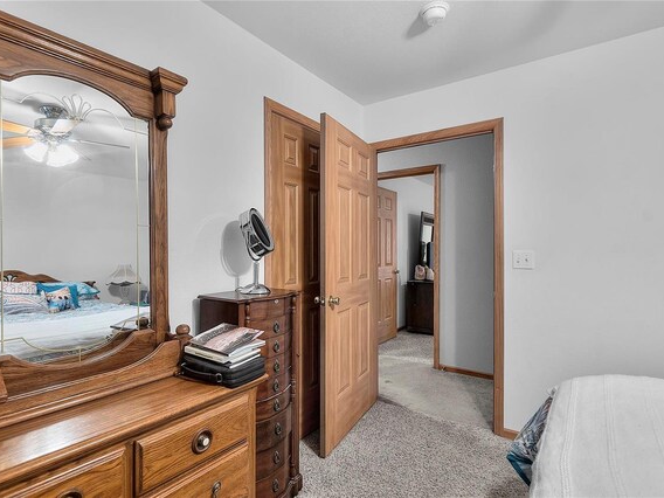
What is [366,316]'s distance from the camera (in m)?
2.83

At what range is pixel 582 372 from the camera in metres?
2.31

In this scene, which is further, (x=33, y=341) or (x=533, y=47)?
(x=533, y=47)

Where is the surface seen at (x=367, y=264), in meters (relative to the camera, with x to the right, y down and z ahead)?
(0.28, 0.12, 2.86)

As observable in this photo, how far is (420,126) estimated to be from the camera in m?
2.89

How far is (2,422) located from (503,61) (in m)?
3.03

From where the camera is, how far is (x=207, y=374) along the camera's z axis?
4.40 feet

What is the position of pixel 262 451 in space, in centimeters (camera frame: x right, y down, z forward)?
(-32, 93, 168)

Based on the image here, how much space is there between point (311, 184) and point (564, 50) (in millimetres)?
1803

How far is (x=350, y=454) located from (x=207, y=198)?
1.72m

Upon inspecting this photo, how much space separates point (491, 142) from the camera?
3727 mm

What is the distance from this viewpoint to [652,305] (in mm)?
2123

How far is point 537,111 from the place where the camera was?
7.98 ft

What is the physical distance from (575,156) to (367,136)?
155cm

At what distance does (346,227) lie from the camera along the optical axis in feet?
8.06

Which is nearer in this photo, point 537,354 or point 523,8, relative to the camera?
point 523,8

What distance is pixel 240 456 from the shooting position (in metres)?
1.32

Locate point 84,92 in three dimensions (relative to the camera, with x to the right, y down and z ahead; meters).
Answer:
(-0.89, -0.56, 1.30)

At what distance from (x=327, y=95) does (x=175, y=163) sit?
1503mm

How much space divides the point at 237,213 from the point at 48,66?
993 mm

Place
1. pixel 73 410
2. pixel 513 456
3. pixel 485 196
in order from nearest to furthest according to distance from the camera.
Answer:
pixel 73 410
pixel 513 456
pixel 485 196

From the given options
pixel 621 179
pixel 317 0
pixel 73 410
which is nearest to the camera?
pixel 73 410

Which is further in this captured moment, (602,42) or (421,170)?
(421,170)
